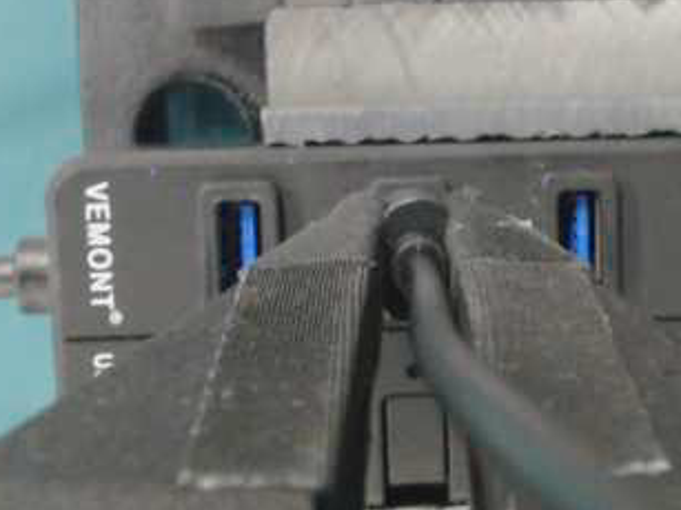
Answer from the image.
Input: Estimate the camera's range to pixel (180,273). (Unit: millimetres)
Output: 176 millimetres
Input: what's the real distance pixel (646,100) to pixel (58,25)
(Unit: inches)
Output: 3.8 inches
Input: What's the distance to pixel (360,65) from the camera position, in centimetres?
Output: 17.6 centimetres
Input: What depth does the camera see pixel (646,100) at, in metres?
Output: 0.176 metres
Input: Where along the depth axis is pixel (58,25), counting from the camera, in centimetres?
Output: 22.8 centimetres
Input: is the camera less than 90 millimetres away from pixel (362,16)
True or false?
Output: False
